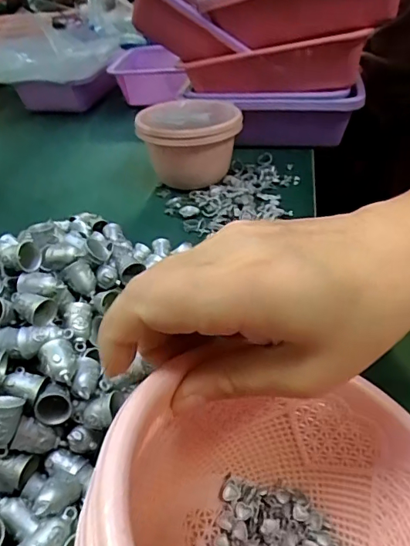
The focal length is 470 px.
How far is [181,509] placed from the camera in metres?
0.231

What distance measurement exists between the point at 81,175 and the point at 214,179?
215 millimetres

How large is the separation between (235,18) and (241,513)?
2.132 ft

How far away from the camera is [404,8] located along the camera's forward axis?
81.4 centimetres

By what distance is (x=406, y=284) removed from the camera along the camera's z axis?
0.172m

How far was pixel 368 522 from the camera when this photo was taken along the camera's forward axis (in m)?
0.221

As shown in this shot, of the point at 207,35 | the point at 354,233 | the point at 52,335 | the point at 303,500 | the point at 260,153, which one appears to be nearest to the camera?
the point at 354,233

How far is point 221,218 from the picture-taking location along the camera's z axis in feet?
2.051

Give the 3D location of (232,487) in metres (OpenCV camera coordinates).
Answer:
(0.015, 0.113, 0.242)

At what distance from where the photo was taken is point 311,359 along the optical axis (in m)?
0.168

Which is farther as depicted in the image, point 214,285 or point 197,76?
point 197,76

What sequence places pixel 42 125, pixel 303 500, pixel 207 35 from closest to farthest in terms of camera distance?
pixel 303 500
pixel 207 35
pixel 42 125

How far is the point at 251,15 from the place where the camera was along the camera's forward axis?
0.657 m

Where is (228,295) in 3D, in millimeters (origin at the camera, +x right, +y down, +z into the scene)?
(8, 8, 156)

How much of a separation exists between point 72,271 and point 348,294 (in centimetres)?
29.0

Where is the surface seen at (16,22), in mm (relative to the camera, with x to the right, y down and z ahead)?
(-425, -566, 1089)

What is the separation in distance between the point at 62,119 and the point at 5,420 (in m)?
0.833

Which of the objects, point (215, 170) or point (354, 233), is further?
point (215, 170)

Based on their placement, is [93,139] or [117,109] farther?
[117,109]

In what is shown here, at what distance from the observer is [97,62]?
0.957m

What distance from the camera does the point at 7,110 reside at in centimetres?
107.9

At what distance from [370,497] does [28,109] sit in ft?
3.528

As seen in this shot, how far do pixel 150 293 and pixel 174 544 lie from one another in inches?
5.24
